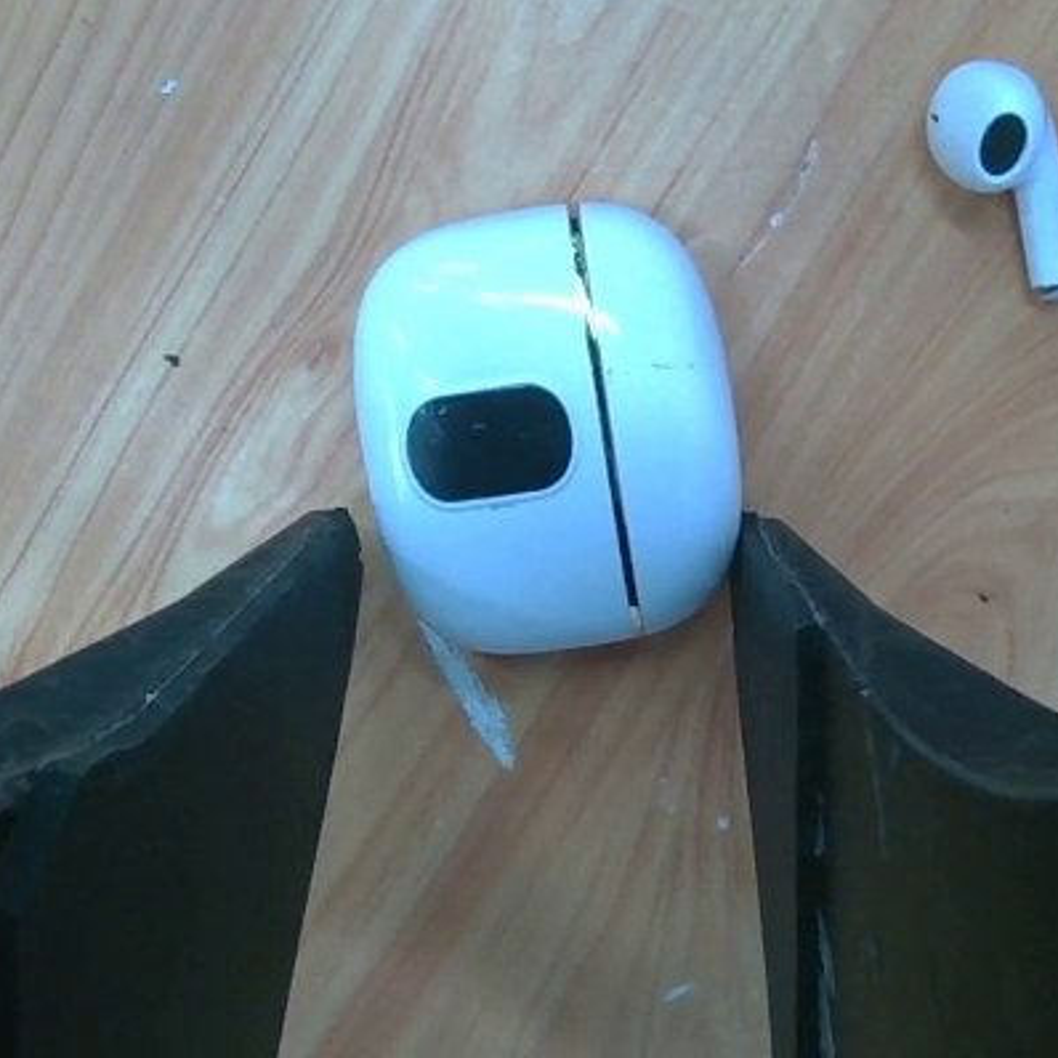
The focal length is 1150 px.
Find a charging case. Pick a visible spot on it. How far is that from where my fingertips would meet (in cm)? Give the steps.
Where the fingertips would meet: at (530, 552), depth ≈ 14.9 cm
Charging case: at (538, 421), depth ≈ 13.0 cm
Forward = object depth − fingertip depth = 13.0 − 14.9 = -1.9 cm
Right of the fingertips ≈ 0.2 cm
Down from the fingertips ≈ -1.7 cm
Total distance = √(forward² + right² + down²) = √((-1.9)² + 0.2² + (-1.7)²) = 2.6 cm
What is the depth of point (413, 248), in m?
0.138
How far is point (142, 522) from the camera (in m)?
0.157
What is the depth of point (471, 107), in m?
0.152
